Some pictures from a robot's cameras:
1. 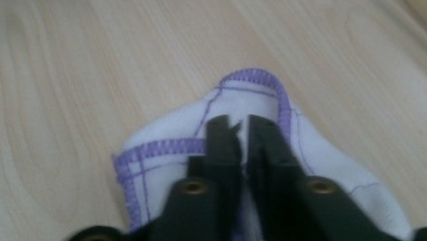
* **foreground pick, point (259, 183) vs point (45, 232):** Point (259, 183).
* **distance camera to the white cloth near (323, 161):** 12.4 centimetres.
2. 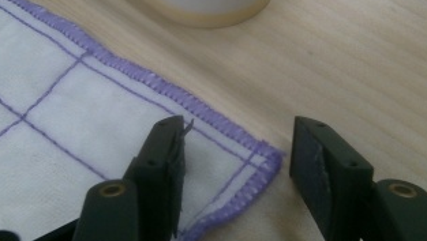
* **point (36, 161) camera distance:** 11.3 centimetres.
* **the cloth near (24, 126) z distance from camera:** 11.8 centimetres.
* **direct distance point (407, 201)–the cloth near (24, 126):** 13.1 centimetres.
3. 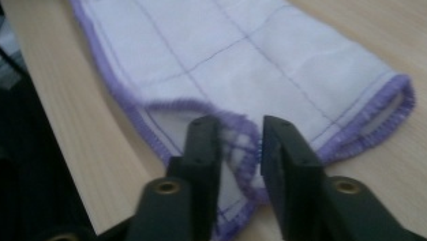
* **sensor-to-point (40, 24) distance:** 23.1 centimetres.
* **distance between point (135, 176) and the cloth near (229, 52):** 9.2 centimetres.
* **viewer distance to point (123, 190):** 14.4 centimetres.
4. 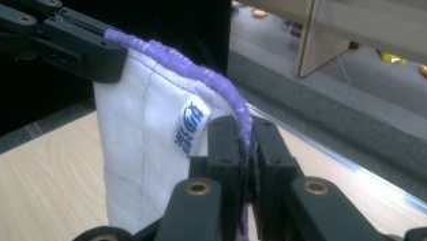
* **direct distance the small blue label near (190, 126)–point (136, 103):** 5.2 centimetres.
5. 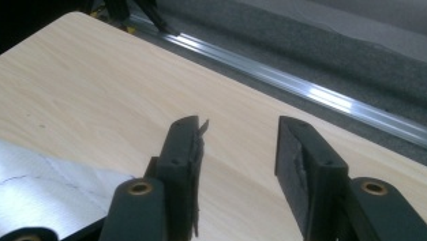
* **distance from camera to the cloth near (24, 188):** 12.1 centimetres.
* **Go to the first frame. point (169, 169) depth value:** 10.7 centimetres.
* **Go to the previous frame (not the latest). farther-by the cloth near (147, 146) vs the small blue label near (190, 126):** 4.3 centimetres.
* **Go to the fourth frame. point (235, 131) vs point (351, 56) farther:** Point (351, 56).
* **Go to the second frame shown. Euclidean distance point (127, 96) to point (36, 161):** 4.3 centimetres.
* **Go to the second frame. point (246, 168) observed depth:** 11.1 centimetres.
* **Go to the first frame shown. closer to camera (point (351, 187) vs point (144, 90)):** Point (351, 187).
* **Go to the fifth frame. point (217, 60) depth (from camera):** 133.2 centimetres.
